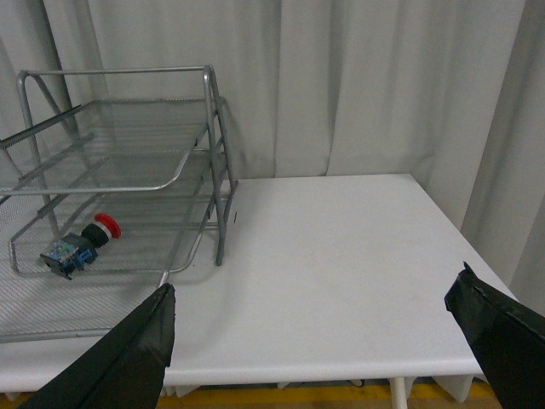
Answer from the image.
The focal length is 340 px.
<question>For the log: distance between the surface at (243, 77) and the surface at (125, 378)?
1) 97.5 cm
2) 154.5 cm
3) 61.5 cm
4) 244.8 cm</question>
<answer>3</answer>
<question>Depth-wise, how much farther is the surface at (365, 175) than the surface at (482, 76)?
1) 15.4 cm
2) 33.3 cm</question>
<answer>1</answer>
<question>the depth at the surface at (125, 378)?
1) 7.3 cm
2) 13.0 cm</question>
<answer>1</answer>
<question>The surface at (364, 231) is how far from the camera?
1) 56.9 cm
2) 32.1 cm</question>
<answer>1</answer>
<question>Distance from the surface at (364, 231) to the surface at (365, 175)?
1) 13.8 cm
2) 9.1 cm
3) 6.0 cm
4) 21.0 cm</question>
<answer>4</answer>
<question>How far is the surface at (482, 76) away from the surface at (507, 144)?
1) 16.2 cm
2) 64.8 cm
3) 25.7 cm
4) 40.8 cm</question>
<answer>1</answer>
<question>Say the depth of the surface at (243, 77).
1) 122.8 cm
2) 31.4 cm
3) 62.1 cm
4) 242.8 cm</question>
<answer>3</answer>
